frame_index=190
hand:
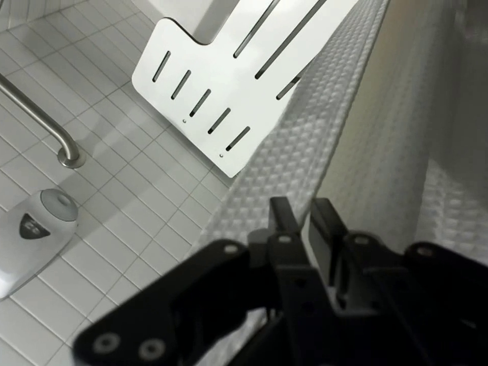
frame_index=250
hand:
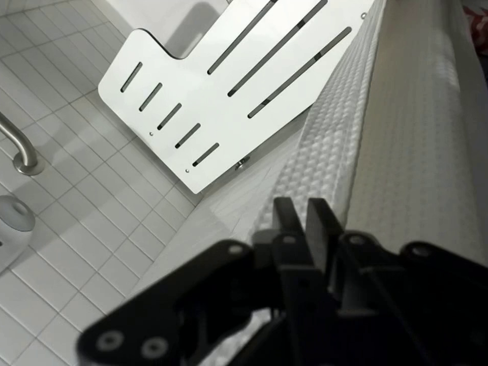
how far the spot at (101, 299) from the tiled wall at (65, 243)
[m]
0.185 m.
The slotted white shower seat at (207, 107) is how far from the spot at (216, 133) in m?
0.093 m.
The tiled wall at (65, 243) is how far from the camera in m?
1.020 m.
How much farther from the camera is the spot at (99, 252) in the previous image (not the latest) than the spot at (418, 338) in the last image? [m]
0.975 m.
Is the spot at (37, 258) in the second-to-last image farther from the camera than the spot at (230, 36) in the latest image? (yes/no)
No.
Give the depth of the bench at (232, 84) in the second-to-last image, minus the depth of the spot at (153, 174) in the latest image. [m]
-0.183 m.
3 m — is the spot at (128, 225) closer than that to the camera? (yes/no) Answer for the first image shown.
Yes.
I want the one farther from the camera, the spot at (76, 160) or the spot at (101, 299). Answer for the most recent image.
The spot at (76, 160).
